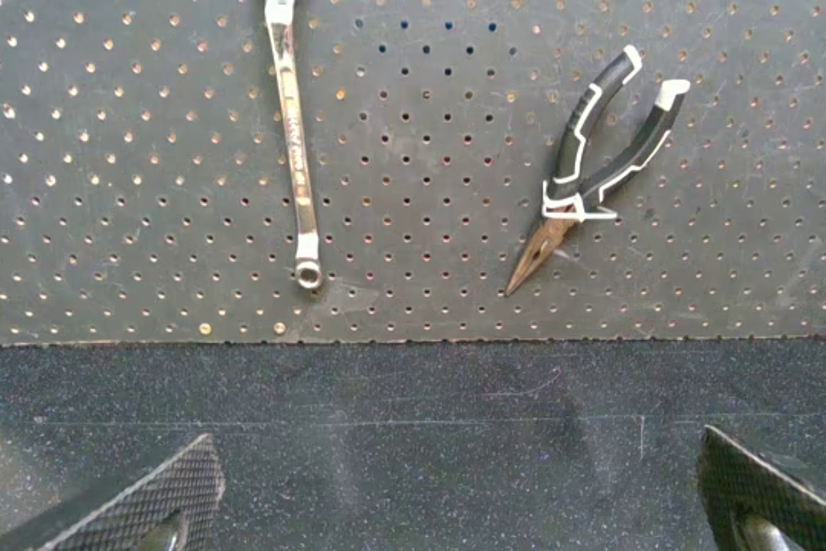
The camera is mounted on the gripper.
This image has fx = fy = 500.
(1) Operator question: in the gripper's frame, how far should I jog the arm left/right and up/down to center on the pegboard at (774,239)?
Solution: 21.3 centimetres right and 5.7 centimetres down
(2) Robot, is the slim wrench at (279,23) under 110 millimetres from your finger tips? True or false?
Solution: false
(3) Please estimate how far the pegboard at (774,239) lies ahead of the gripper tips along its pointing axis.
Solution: 26.4 centimetres
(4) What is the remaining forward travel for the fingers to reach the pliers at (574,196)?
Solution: 23.8 centimetres
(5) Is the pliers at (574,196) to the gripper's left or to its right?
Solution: right
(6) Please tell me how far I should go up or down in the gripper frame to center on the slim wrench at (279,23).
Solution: 7.7 centimetres up
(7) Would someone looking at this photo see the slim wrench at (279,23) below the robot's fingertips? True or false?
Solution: false
